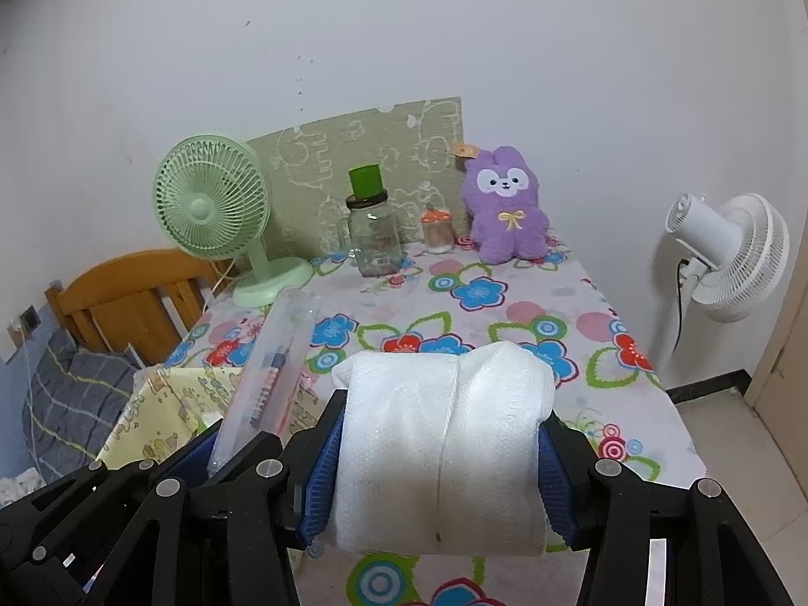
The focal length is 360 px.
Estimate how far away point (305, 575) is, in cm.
21.0
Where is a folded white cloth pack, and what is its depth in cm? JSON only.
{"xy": [441, 443], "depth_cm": 9.4}
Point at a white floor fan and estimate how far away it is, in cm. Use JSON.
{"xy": [727, 253], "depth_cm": 53.2}
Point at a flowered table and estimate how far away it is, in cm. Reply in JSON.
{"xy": [500, 292], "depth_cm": 52.0}
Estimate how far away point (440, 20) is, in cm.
49.9
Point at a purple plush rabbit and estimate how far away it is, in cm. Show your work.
Position in the image: (505, 205)
Edges: (470, 214), (539, 199)
Size in the image = sqrt((539 - 470)**2 + (214 - 199)**2) = 71 px
True size ~ 12.3 cm
Depth = focal length * true size / size in the image = 360 * 12.3 / 71 = 62.4 cm
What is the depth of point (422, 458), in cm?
9.3
